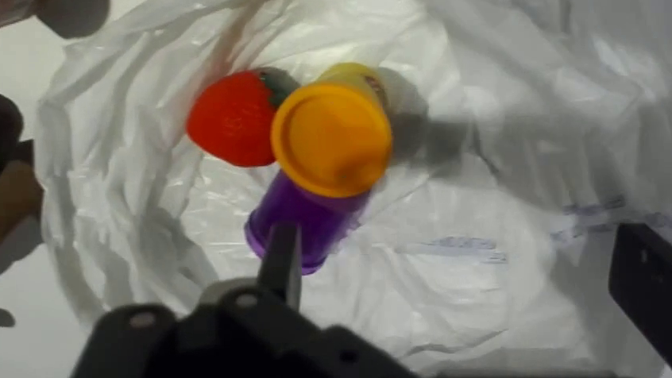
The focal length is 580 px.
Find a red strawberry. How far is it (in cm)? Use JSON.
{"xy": [233, 119], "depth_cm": 26.4}
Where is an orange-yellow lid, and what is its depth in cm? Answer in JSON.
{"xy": [332, 140], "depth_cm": 24.7}
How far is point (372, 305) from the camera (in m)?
0.34
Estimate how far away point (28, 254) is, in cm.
37.5
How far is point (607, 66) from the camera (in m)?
0.22
